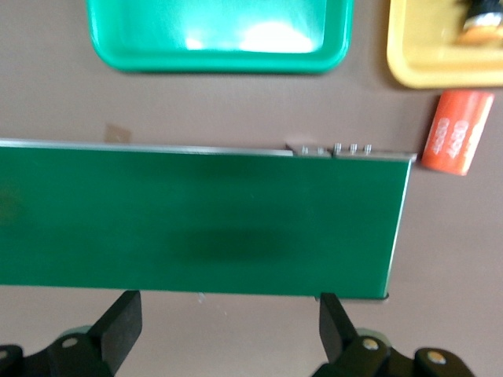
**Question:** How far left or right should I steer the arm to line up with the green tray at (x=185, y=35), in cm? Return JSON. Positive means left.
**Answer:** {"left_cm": 5.7}

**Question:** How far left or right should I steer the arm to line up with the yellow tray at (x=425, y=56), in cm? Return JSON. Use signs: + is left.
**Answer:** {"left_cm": -19.5}

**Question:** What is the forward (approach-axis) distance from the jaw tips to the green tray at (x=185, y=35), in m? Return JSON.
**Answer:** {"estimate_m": 0.173}

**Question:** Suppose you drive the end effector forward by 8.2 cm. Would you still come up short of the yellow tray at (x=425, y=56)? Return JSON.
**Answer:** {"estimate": true}

